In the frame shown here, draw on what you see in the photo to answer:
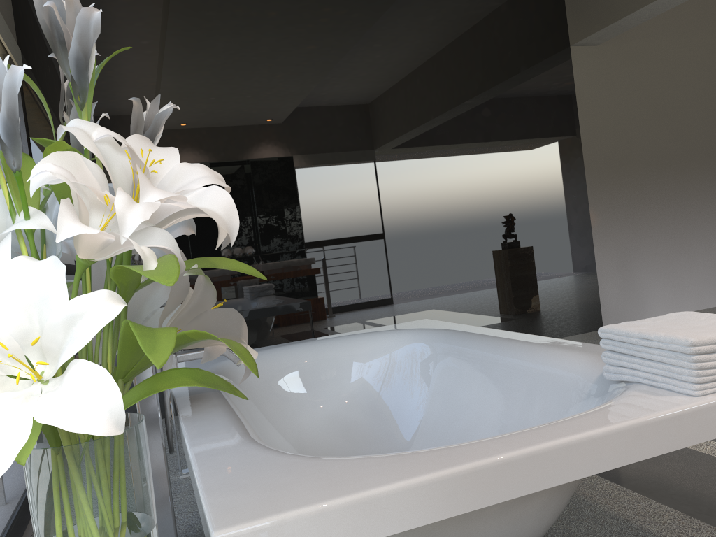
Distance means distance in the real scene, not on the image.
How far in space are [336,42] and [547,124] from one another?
1809 mm

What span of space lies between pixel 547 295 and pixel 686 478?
2.85 meters

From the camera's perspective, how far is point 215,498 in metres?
1.11

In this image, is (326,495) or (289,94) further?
(289,94)

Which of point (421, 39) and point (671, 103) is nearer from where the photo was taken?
point (421, 39)

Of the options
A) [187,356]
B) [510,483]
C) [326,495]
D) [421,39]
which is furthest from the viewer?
[421,39]

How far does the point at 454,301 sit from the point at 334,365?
194 cm

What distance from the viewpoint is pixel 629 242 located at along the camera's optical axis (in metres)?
5.17

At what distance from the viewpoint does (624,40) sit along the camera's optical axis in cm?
519

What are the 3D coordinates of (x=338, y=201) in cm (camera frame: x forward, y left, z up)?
(433, 13, 43)

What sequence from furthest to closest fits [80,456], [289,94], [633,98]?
[633,98]
[289,94]
[80,456]

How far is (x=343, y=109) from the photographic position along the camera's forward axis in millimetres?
4353

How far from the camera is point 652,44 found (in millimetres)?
5289

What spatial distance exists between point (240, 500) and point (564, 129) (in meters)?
4.56

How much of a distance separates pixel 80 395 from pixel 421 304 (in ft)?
13.2

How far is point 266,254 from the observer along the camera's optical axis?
13.6 ft

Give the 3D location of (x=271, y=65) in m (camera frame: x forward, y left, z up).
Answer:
(4.19, 0.58, 1.33)

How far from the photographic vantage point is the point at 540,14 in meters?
4.92

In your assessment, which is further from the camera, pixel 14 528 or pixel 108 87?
pixel 108 87

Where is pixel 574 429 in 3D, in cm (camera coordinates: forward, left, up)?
(124, -43, -33)

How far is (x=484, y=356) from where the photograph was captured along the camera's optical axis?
92.9 inches

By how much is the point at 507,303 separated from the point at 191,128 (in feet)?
8.63

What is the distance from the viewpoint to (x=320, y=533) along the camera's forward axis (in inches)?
40.3
